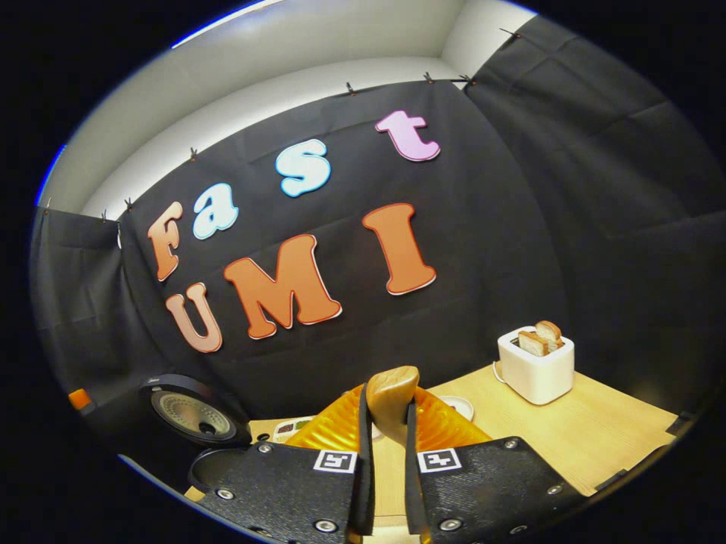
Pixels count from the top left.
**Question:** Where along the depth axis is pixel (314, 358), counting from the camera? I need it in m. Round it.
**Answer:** The camera is 0.77 metres from pixel (314, 358).

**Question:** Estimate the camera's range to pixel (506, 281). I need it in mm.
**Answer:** 715 millimetres, roughly.

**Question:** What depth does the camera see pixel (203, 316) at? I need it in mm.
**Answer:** Pixel (203, 316) sits about 772 millimetres away.

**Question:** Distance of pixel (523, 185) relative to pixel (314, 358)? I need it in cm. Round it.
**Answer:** Estimated: 103 centimetres.

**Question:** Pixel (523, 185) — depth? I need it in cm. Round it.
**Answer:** 69 centimetres, roughly.

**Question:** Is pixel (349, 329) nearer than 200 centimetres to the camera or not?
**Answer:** Yep.

